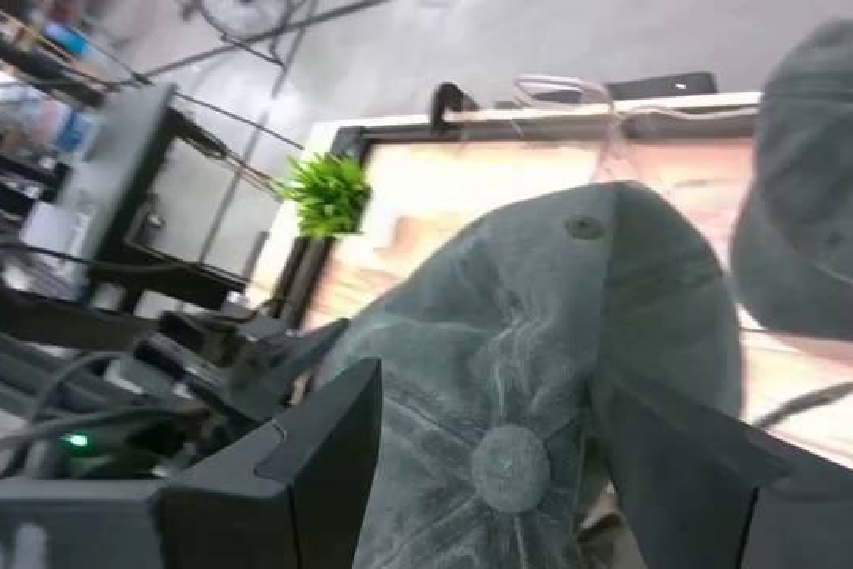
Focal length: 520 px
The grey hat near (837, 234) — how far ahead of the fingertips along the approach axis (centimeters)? 15.7 cm.
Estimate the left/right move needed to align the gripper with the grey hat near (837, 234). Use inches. Right by 7.6 in.
